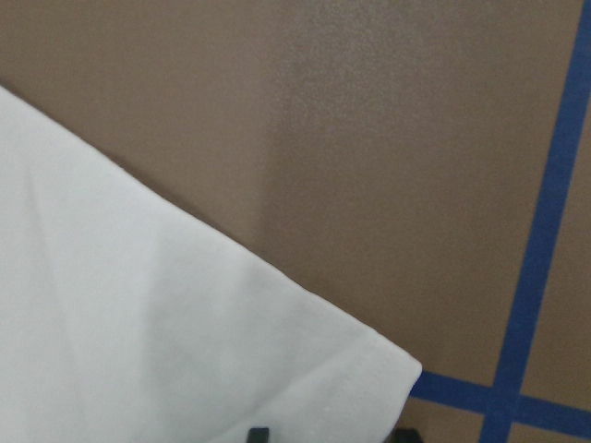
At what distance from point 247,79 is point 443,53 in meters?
0.07

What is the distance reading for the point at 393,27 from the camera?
6.12 inches

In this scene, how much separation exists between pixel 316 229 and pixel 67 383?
0.10 metres

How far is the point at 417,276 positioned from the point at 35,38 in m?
0.16

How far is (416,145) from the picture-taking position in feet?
0.51

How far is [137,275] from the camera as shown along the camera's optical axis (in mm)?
152

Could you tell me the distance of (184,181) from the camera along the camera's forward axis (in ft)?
0.50

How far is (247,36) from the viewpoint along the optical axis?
0.15m

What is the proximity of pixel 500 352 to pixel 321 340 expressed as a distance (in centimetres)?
6.5

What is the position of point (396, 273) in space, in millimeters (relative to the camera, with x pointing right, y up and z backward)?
(36, -19, -153)

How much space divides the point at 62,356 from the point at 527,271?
169mm

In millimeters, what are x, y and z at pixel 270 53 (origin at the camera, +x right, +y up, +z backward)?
(-10, 60, -155)

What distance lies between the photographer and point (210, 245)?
15.1 centimetres

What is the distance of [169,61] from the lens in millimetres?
155

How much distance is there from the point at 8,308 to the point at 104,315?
0.113 ft

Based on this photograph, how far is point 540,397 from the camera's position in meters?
0.15

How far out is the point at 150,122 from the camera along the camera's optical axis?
0.505ft

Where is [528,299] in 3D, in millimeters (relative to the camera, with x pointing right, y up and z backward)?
(83, -28, -153)
